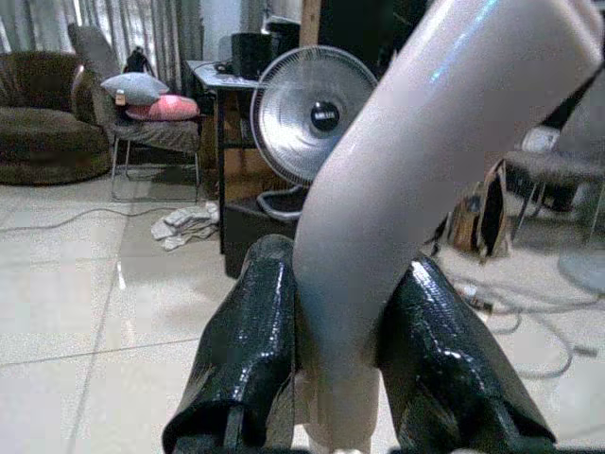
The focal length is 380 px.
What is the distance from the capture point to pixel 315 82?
3.758ft

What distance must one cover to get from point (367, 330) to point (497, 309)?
1.419 meters

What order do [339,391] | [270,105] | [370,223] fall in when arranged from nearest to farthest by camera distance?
1. [370,223]
2. [339,391]
3. [270,105]

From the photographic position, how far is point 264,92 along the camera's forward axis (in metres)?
1.144

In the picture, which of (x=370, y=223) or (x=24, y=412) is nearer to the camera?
(x=370, y=223)

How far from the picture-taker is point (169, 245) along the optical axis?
1.564 meters

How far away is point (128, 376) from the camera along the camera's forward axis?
0.972m

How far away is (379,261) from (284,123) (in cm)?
114.4

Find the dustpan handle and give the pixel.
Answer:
[416,180]

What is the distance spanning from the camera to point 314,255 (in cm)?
6.8

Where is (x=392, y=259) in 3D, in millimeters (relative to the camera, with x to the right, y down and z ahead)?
(15, 6, 65)

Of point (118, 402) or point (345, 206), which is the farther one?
point (118, 402)

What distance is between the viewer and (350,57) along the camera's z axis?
1136 mm

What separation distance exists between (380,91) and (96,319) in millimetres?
1296

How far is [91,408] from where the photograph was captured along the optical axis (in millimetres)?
893

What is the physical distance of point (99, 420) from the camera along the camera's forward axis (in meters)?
0.866

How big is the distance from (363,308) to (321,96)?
1.156 meters

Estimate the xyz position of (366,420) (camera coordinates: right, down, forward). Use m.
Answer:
(0.016, 0.049, 0.094)
